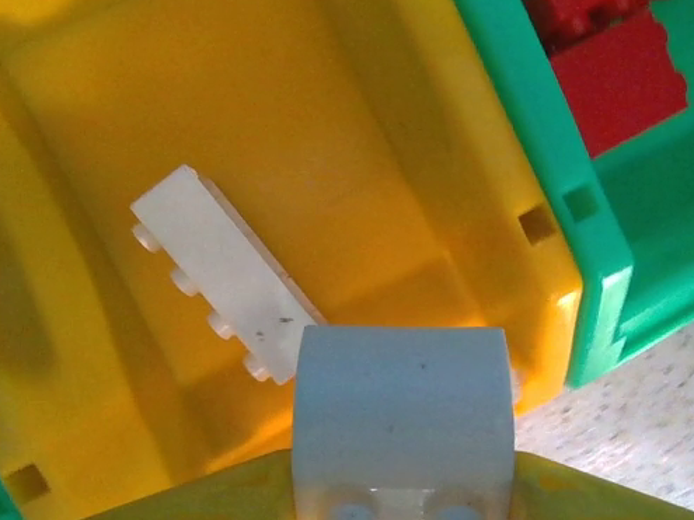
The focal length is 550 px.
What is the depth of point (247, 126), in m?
0.177
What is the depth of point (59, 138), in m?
0.170
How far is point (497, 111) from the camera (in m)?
0.110
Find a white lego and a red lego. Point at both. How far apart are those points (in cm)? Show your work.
White lego: pixel (189, 222), depth ≈ 14.7 cm
Red lego: pixel (623, 86), depth ≈ 15.7 cm
Difference across the image ≈ 12.8 cm
Depth difference = 15.7 - 14.7 = 1.0 cm
Total distance = sqrt(difference across the image^2 + depth difference^2) = sqrt(12.8^2 + 1.0^2) = 12.8 cm
